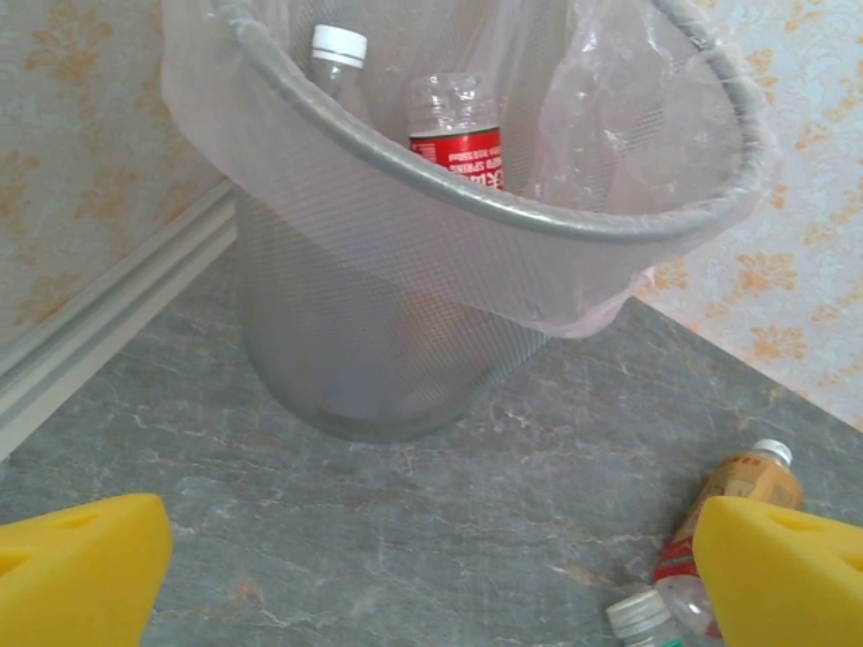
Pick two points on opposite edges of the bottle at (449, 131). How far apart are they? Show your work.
Actual span ≈ 6.3 cm
Opposite edges: (410, 134), (500, 129)
Span in the image = √((500 − 410)² + (134 − 129)²) = 90 px
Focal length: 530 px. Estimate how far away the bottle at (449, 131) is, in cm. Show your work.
Depth = focal length × actual span / span in the image = 530 × 6.3 / 90 = 37.1 cm
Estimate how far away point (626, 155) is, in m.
0.313
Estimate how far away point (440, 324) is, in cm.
23.9
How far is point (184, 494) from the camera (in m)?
0.345
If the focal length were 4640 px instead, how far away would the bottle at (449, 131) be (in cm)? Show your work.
Depth = focal length × actual span / span in the image = 4640 × 6.3 / 90 = 324.8 cm
